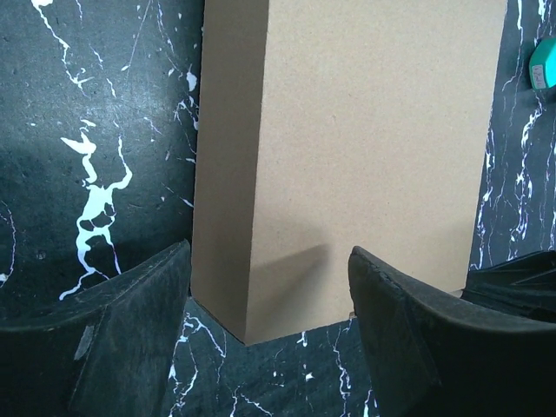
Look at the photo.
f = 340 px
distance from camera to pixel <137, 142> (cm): 16.4
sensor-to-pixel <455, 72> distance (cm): 19.6
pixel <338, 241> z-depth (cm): 16.0
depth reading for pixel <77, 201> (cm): 15.3
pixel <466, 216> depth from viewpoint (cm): 22.6
